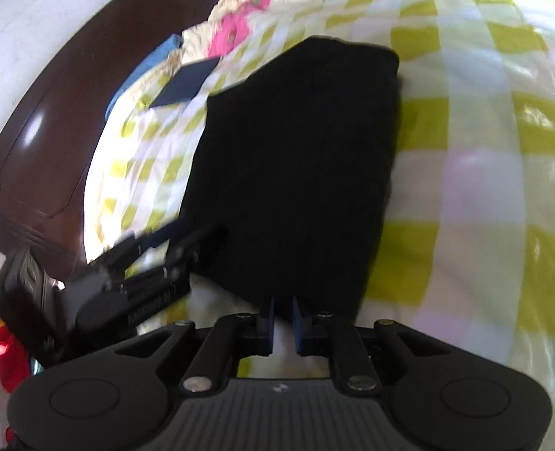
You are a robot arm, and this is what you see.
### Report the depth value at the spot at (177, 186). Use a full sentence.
In camera coordinates, the spot at (177, 186) has a depth of 45.5 centimetres.

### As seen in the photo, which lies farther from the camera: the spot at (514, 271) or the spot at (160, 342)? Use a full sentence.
Measured from the camera, the farther of the spot at (514, 271) and the spot at (160, 342) is the spot at (514, 271).

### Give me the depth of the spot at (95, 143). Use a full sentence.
The photo places the spot at (95, 143) at a depth of 82.3 centimetres.

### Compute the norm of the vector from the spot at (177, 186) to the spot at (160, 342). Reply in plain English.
Straight-line distance, the spot at (177, 186) to the spot at (160, 342): 41.7 centimetres.

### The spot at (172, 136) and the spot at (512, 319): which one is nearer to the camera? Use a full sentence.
Out of the spot at (172, 136) and the spot at (512, 319), closest to the camera is the spot at (512, 319).

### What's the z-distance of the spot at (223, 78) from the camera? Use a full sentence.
The spot at (223, 78) is at a depth of 54.2 centimetres.

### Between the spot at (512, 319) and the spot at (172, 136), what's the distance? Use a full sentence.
The actual distance between the spot at (512, 319) and the spot at (172, 136) is close to 62.0 centimetres.

